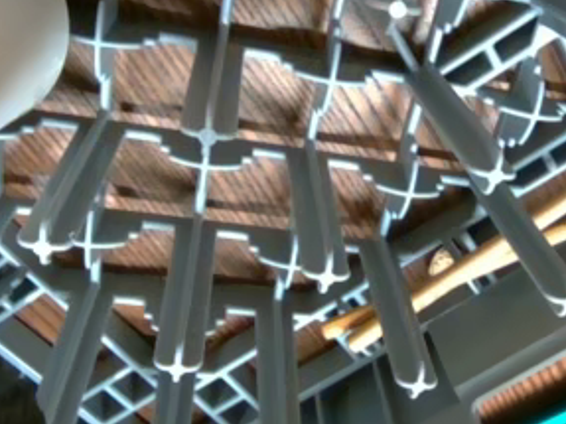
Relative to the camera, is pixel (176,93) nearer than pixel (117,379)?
yes
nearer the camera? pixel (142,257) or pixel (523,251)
pixel (523,251)
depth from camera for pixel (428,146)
approximately 253 mm
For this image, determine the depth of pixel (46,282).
approximately 265 mm
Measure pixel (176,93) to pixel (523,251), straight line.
approximately 137 mm
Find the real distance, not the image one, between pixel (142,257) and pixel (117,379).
approximately 58 mm
